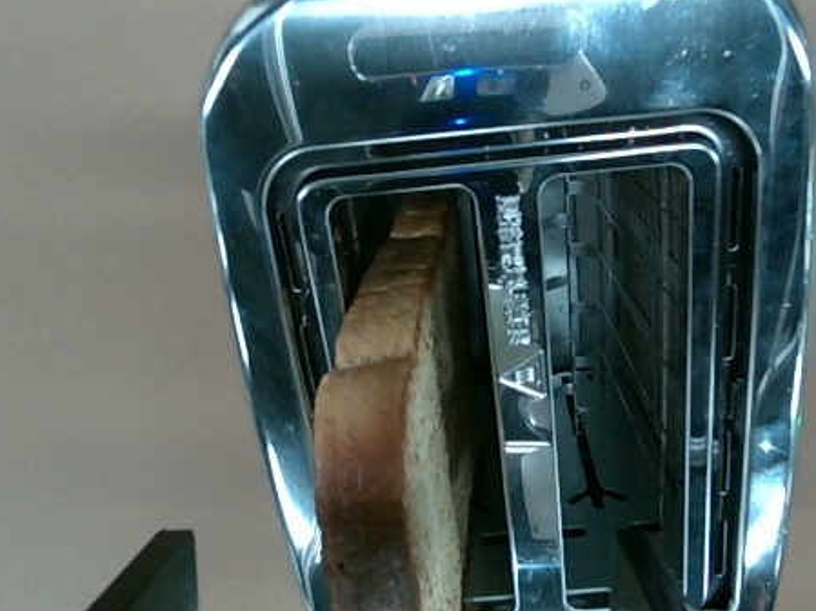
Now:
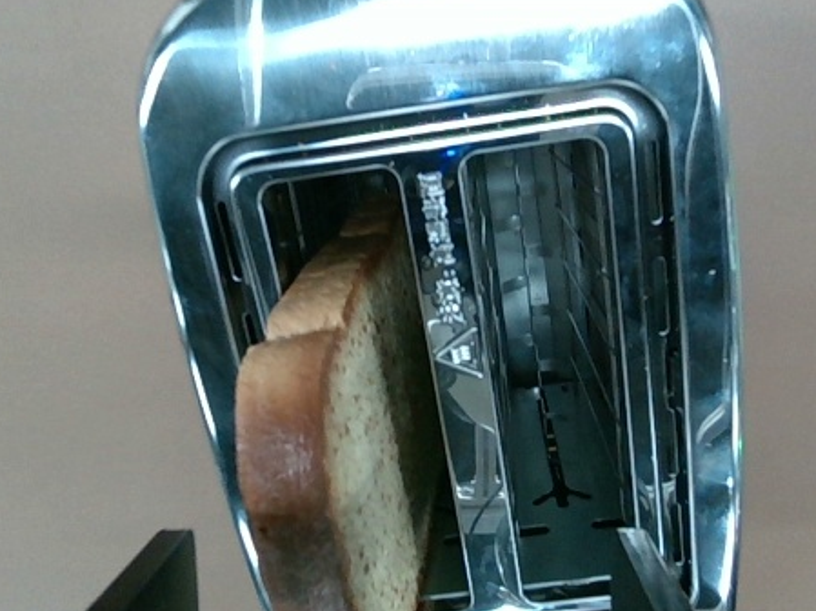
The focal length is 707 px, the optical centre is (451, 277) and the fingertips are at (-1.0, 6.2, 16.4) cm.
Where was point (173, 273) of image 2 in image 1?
[232, 284]
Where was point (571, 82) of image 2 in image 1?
[663, 109]
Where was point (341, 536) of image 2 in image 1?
[414, 567]
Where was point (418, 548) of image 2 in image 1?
[461, 551]
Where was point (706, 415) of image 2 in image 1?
[764, 441]
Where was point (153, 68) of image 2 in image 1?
[219, 70]
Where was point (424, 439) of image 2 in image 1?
[463, 437]
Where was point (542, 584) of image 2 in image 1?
[584, 590]
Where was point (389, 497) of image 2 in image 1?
[443, 510]
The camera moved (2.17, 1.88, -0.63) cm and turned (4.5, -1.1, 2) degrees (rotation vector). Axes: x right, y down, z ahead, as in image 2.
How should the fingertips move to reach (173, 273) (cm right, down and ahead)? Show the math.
Match in image 1: (232, 284)
Lens distortion: small
With the camera's turn undone = (232, 284) rotated by (-4.5, 1.1, -2) degrees = (247, 347)
Shift in x = 247 − 173 = 74 px
Pixels from centre = 247 − 451 = -204 px
Depth = (focal length × move right − pixels from centre × move ahead) ÷ shift = (707 × 2.17 − (-204) × (-0.63)) ÷ 74 = (1534.19 − 128.52) ÷ 74 = 1405.67 ÷ 74 = 19.0 cm
Right of the camera = (x − centre x) × depth ÷ focal length = (173 − 451) × 19.0 ÷ 707 = -7.5 cm
Down from the camera = (y − centre y) × depth ÷ focal length = (273 − 277) × 19.0 ÷ 707 = -0.1 cm
Offset = (right, down, depth) − fingertips = (-7.5, -0.1, 19.0) − (-1.0, 6.2, 16.4) = (-6.5, -6.3, 2.6) cm
Between the fingers? no
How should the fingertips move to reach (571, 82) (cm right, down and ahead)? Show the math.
Match in image 1: (663, 109)
Lens distortion: small
With the camera's turn undone = (663, 109) rotated by (-4.5, 1.1, -2) degrees = (669, 158)
Shift in x = 669 − 571 = 98 px
Pixels from centre = 669 − 451 = 218 px
Depth = (focal length × move right − pixels from centre × move ahead) ÷ shift = (707 × 2.17 − 218 × (-0.63)) ÷ 98 = (1534.19 − (-137.34)) ÷ 98 = 1671.53 ÷ 98 = 17.1 cm
Right of the camera = (x − centre x) × depth ÷ focal length = (571 − 451) × 17.1 ÷ 707 = 2.9 cm
Down from the camera = (y − centre y) × depth ÷ focal length = (82 − 277) × 17.1 ÷ 707 = -4.7 cm
Offset = (right, down, depth) − fingertips = (2.9, -4.7, 17.1) − (-1.0, 6.2, 16.4) = (3.9, -10.9, 0.7) cm
Between the fingers? no
